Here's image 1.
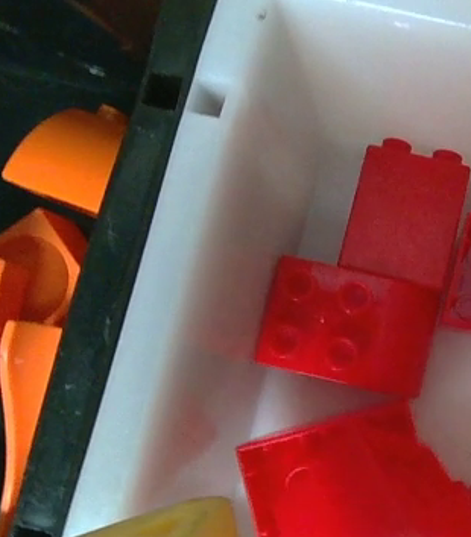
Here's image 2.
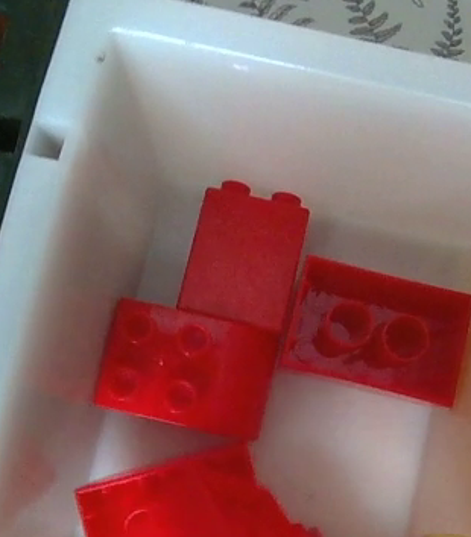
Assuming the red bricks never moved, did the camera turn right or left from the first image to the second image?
Right.
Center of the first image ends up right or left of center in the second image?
Left.
